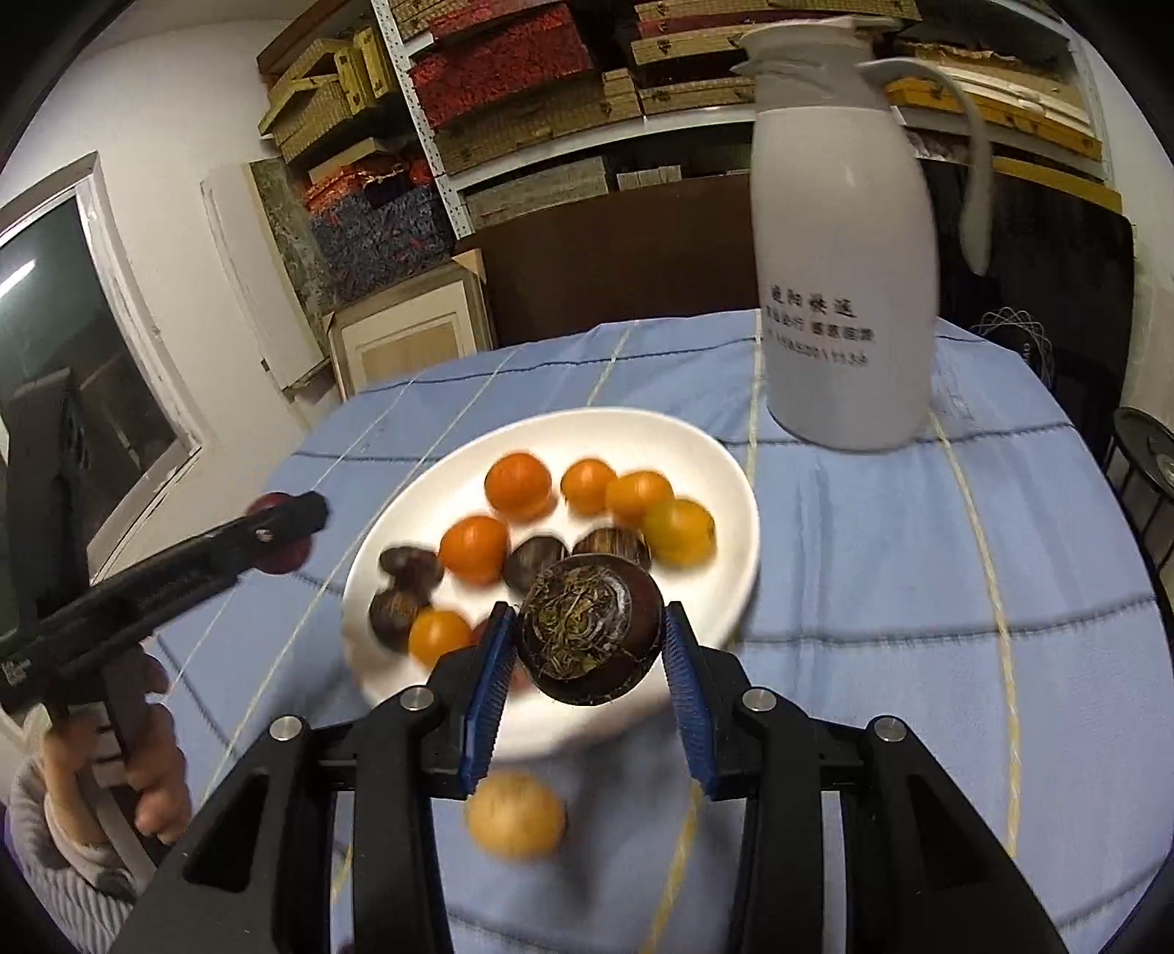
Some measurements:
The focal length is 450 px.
Q: What's the grasp width for the round dark brown fruit @ x=591, y=639? Round it.
A: 0.04m
Q: Which one's further back, the pale yellow round fruit @ x=516, y=813 or the plate?
A: The plate
Q: Between the white thermos jug and the round dark brown fruit @ x=591, y=639, what's closest to the camera?
A: The round dark brown fruit
